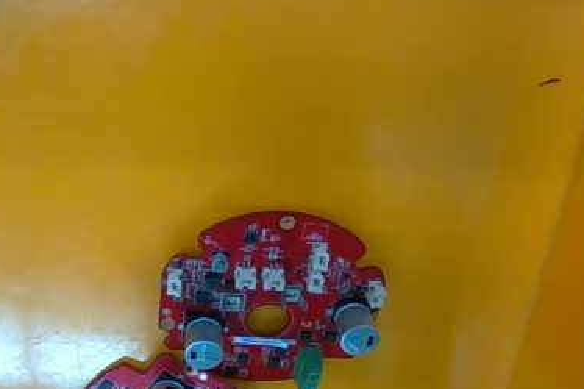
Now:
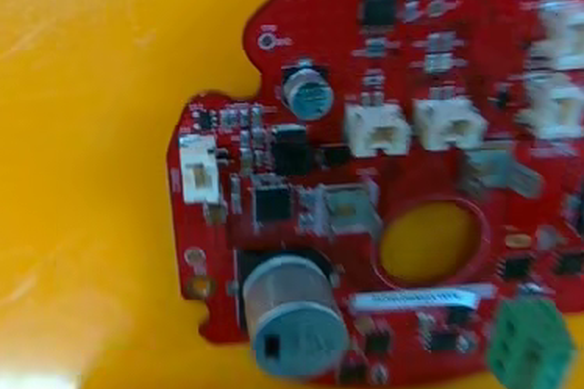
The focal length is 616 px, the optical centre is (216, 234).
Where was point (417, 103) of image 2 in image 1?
[264, 269]
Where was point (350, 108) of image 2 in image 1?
[237, 267]
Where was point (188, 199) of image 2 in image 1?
[168, 292]
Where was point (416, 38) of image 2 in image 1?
[264, 247]
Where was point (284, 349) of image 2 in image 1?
[198, 357]
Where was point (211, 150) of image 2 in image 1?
[180, 276]
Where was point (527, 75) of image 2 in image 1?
[307, 264]
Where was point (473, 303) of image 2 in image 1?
[286, 347]
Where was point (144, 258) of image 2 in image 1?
[144, 308]
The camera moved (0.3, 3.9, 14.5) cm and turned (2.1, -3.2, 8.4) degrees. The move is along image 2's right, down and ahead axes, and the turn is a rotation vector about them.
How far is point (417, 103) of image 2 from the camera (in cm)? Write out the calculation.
In image 1: (264, 269)
Lens distortion: small
With the camera's turn undone = (264, 269) rotated by (-2.1, 3.2, -8.4) degrees = (305, 282)
Disparity in y = 282 − 103 = 179 px
Pixels from centre = 282 − 234 = 48 px
Depth = (focal length × move down − pixels from centre × move ahead) / disparity = (616 × 3.9 − 48 × 14.5) / 179 = (2402.4 − 696) / 179 = 1706.4 / 179 = 9.5 cm
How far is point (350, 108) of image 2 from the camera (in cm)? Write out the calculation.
In image 1: (237, 267)
Lens distortion: small
With the camera's turn undone = (237, 267) rotated by (-2.1, 3.2, -8.4) degrees = (278, 284)
Disparity in y = 284 − 108 = 176 px
Pixels from centre = 284 − 234 = 50 px
Depth = (focal length × move down − pixels from centre × move ahead) / disparity = (616 × 3.9 − 50 × 14.5) / 176 = (2402.4 − 725) / 176 = 1677.4 / 176 = 9.5 cm
